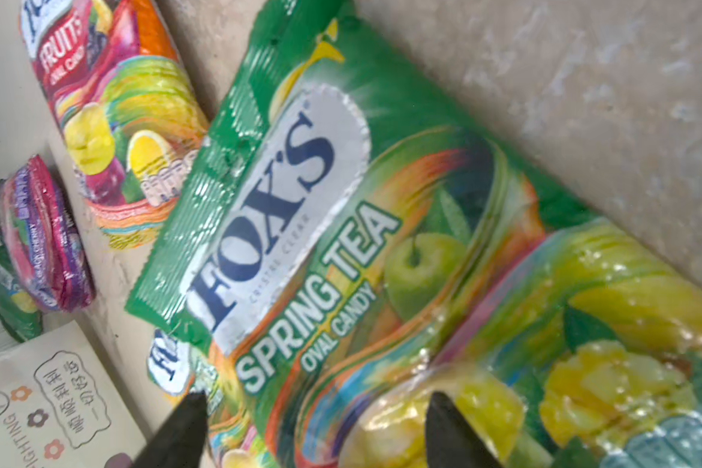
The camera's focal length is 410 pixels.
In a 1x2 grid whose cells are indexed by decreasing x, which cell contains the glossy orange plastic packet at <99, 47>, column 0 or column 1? column 1
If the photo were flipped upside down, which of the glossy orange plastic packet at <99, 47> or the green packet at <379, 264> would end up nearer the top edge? the green packet
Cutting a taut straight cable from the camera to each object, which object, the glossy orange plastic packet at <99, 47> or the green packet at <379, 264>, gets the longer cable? the glossy orange plastic packet
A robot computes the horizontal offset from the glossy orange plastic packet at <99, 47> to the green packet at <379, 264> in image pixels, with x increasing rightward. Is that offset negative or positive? positive
